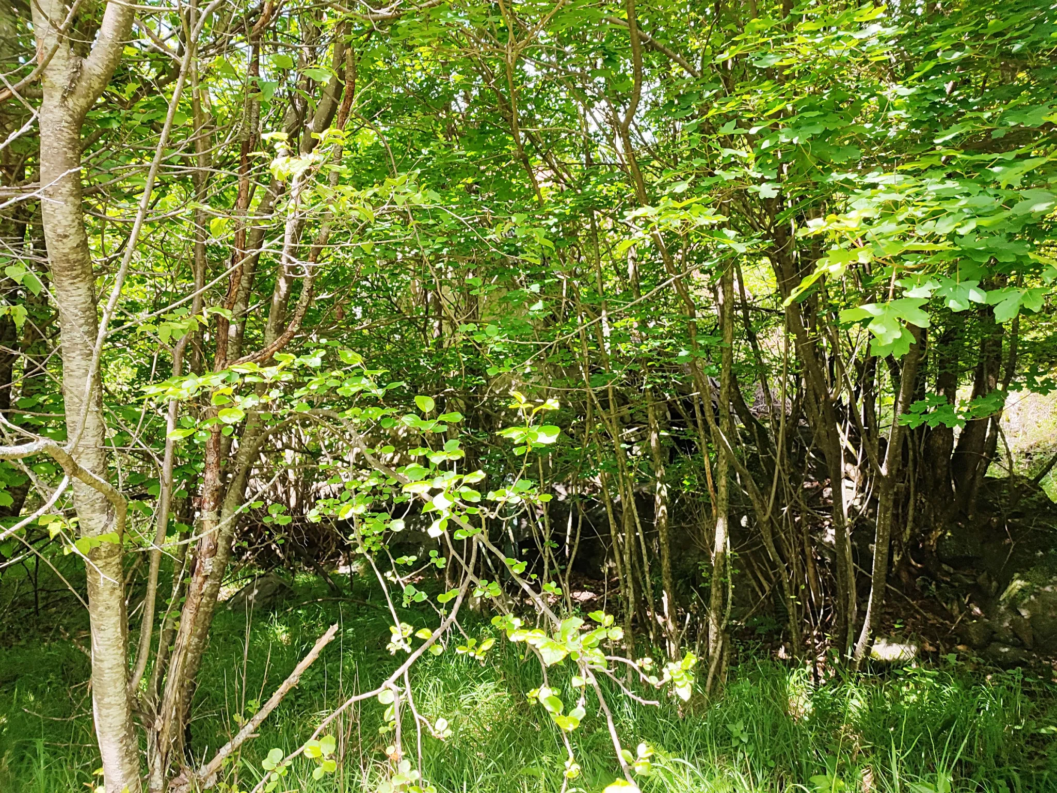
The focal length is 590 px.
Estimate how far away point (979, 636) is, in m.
4.47
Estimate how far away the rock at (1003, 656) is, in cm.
425.0
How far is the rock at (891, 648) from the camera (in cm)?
420.3
